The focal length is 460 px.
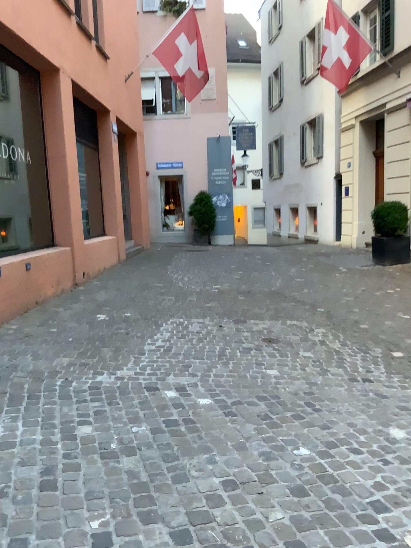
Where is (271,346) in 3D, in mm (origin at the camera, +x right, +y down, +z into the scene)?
(641, 751, 4348)

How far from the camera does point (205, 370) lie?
12.1 ft

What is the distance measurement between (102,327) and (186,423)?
2214 mm

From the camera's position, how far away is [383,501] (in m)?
2.09

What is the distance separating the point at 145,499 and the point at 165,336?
2.56m

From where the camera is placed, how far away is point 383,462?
95.4 inches

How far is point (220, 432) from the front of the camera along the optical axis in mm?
2660

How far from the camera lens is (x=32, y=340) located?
4.21 m

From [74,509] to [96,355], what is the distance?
2.02 metres

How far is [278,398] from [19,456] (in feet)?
5.61

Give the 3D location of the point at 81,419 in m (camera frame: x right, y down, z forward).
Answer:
(-0.73, 0.90, 2.70)

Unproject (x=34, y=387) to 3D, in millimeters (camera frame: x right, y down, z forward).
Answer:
(-1173, 822, 3141)

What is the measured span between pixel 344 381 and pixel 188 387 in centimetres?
124

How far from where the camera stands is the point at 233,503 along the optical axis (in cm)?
201

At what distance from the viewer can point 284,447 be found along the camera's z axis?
252 centimetres

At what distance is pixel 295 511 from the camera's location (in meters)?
1.99

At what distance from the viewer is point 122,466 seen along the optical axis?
224 cm
